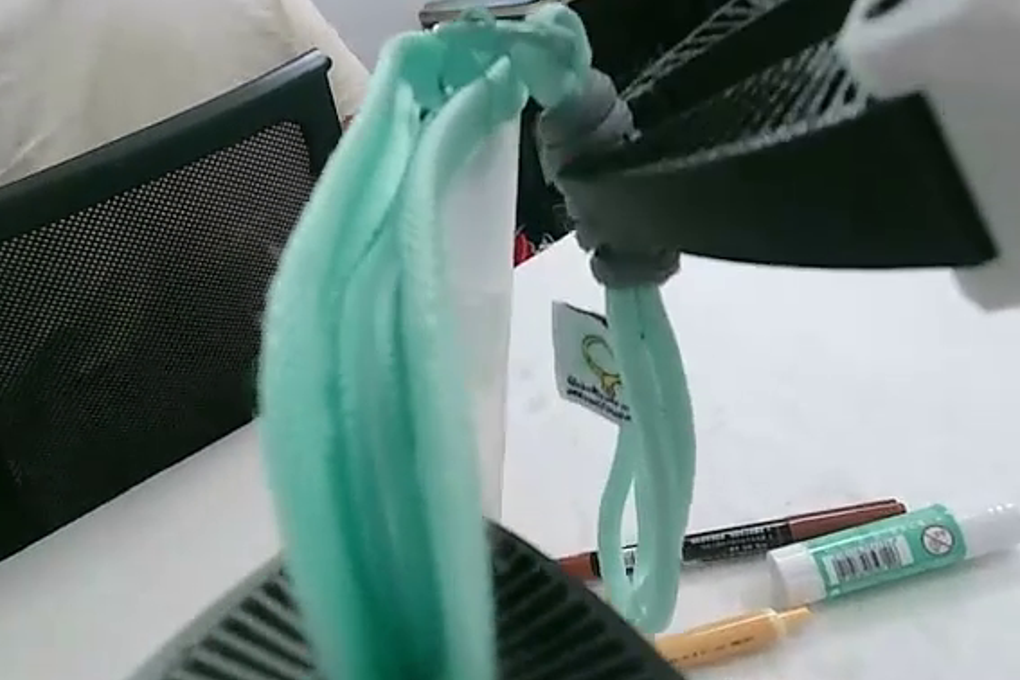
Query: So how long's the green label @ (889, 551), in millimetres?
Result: About 47 millimetres, I think.
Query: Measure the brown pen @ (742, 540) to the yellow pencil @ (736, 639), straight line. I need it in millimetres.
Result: ~44 millimetres
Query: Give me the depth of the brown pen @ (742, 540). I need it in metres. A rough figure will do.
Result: Approximately 0.30 metres.
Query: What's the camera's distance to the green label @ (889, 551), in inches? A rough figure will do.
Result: Roughly 11 inches from the viewpoint.
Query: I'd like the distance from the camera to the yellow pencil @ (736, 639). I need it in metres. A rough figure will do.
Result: Somewhere near 0.27 metres.
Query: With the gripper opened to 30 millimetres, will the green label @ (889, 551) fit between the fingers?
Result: yes
